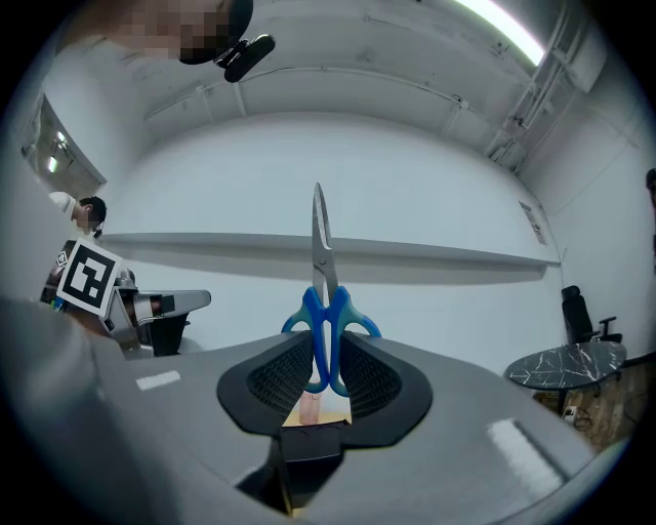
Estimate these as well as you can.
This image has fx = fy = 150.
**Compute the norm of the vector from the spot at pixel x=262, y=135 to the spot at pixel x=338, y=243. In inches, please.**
46.5 in

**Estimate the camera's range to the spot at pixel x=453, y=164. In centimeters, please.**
104.4 cm

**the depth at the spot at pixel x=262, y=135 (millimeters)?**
1042 mm

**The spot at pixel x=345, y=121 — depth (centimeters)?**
120.0 cm

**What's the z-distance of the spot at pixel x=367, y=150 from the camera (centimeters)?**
97.8 cm

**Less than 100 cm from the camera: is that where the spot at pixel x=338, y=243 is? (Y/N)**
Y

